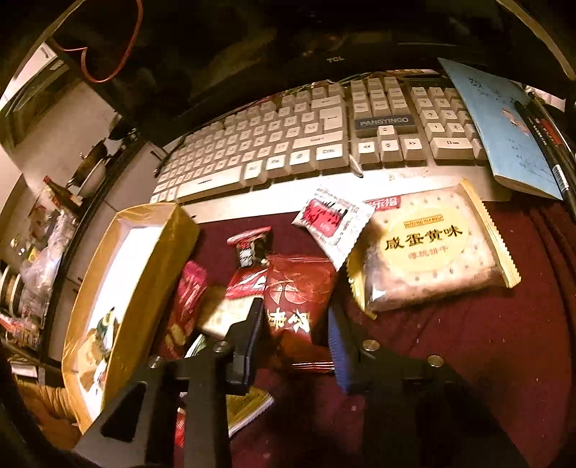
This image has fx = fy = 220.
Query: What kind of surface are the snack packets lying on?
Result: A dark maroon cloth-like surface
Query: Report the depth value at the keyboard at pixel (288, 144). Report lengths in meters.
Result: 0.190 metres
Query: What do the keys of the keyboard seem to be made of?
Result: Plastic
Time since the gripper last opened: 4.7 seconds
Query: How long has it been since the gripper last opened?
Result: It has been 4.7 seconds since the gripper last opened.
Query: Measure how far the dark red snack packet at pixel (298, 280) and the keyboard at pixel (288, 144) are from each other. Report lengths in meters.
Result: 0.135 metres
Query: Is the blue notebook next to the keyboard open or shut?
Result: Shut
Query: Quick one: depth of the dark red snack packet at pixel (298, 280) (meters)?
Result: 0.117 metres
